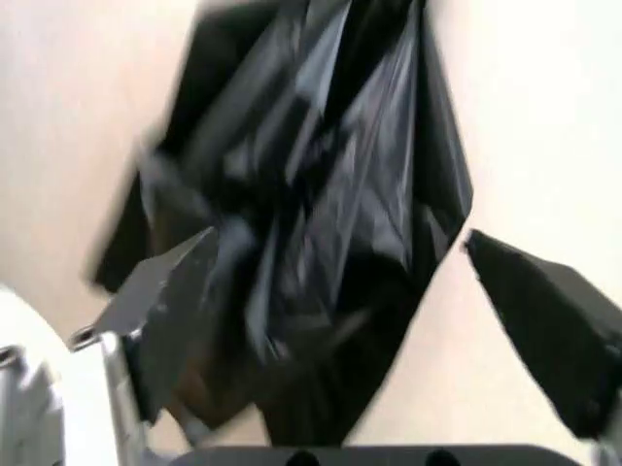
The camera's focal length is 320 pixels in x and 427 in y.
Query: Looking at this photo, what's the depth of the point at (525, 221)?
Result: Somewhere near 12 inches.
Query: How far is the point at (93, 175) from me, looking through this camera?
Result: About 16 inches.
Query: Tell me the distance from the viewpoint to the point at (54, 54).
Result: The camera is 16 inches from the point at (54, 54).
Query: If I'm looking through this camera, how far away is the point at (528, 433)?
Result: That's 12 inches.
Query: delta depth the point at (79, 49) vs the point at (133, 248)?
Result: The gap is 4 inches.
